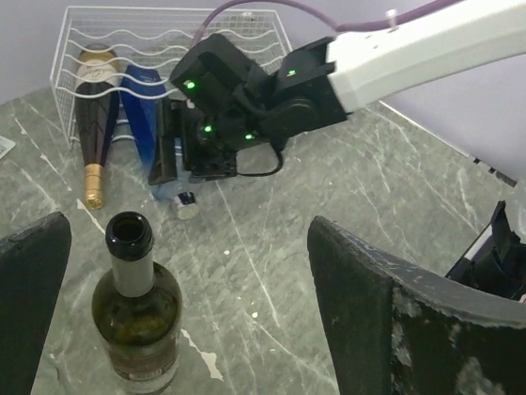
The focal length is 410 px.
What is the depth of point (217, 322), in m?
0.506
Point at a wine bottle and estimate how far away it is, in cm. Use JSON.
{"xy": [137, 305], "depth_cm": 29.5}
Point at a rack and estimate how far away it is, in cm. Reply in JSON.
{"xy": [146, 33], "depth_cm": 72.9}
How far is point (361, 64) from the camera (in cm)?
34.8
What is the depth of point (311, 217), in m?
0.622
